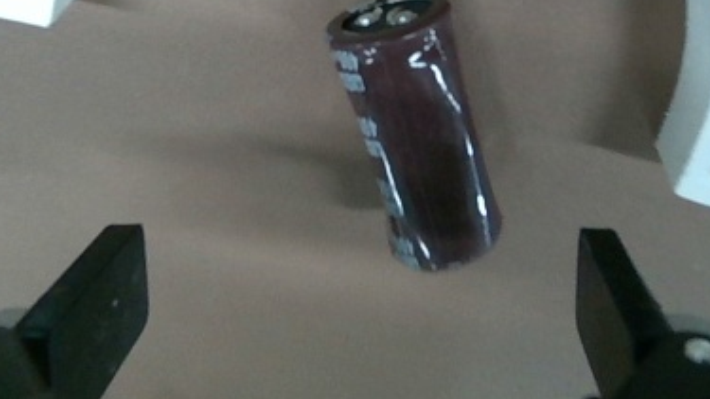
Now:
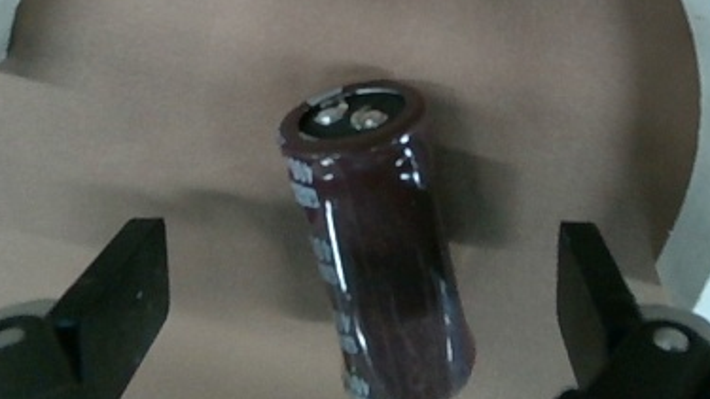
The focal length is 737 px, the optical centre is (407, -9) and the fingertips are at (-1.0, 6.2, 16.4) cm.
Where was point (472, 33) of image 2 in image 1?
out of view
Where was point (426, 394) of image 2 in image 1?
[461, 250]
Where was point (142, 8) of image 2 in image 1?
out of view
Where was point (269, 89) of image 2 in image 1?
[313, 4]
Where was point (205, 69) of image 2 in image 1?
out of view
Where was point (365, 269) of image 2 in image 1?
[405, 141]
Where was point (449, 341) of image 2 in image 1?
[479, 204]
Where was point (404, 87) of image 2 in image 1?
out of view
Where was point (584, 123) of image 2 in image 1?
[586, 21]
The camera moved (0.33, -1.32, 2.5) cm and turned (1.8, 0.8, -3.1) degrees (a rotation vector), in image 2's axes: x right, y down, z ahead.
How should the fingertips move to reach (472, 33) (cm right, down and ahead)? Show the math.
Match in image 1: out of view, so can't triangulate
Depth ≈ 15.3 cm
Right of the camera = (x − centre x) × depth ÷ focal length = (472 − 407) × 15.3 ÷ 737 = 1.3 cm
Down from the camera = (y − centre y) × depth ÷ focal length = (33 − (-9)) × 15.3 ÷ 737 = 0.9 cm
Offset = (right, down, depth) − fingertips = (1.3, 0.9, 15.3) − (-1.0, 6.2, 16.4) = (2.3, -5.3, -1.1) cm
Is that point where the fingertips would close? no
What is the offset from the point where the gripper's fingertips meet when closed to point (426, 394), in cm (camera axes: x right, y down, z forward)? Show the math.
Match in image 1: (461, 250)
Lens distortion: small
With the camera's turn undone = (461, 250) rotated by (-1.8, -0.8, 3.1) degrees = (436, 278)
Disparity in y = 278 − 394 = -116 px
Pixels from centre = 278 − (-9) = 287 px
Depth = (focal length × move down − pixels from centre × move ahead) ÷ disparity = (737 × (-1.32) − 287 × 2.5) ÷ (-116) = (-972.84 − 717.5) ÷ (-116) = -1690.34 ÷ (-116) = 14.6 cm
Right of the camera = (x − centre x) × depth ÷ focal length = (426 − 407) × 14.6 ÷ 737 = 0.4 cm
Down from the camera = (y − centre y) × depth ÷ focal length = (394 − (-9)) × 14.6 ÷ 737 = 8.0 cm
Offset = (right, down, depth) − fingertips = (0.4, 8.0, 14.6) − (-1.0, 6.2, 16.4) = (1.4, 1.8, -1.8) cm
Is that point where the fingertips would close? maybe
